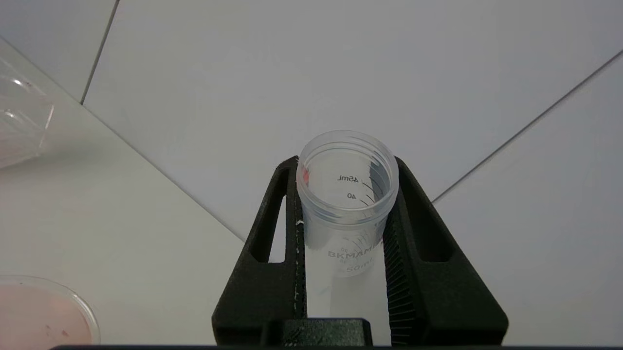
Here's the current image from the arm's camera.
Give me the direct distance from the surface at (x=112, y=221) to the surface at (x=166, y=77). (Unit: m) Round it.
0.17
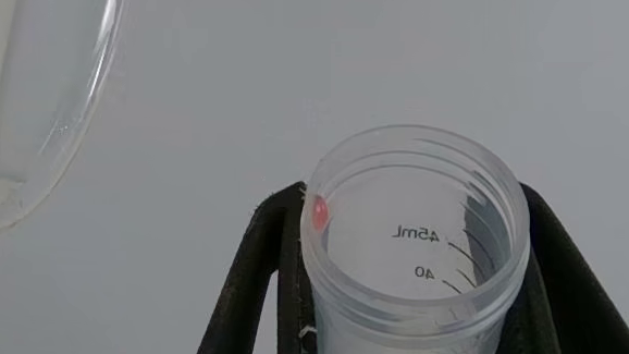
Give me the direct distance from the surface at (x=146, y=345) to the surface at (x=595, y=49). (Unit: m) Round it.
0.26
